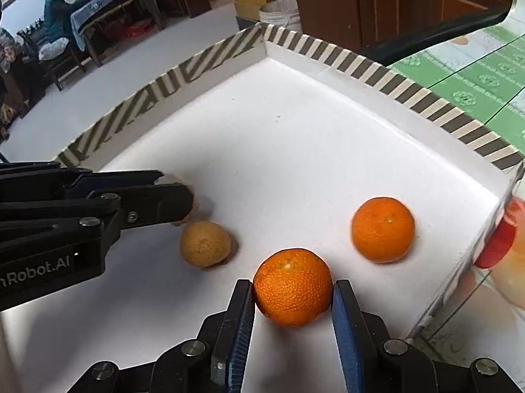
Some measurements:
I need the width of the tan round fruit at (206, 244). about 2.5 centimeters
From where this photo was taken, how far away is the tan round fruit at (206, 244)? about 13.9 centimeters
